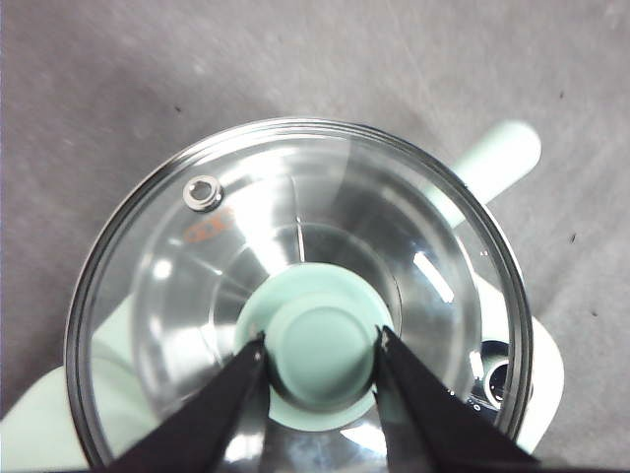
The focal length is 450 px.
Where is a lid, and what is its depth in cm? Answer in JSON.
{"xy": [307, 232], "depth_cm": 17.4}
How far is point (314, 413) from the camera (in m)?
0.110
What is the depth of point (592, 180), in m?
0.380
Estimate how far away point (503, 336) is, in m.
0.163
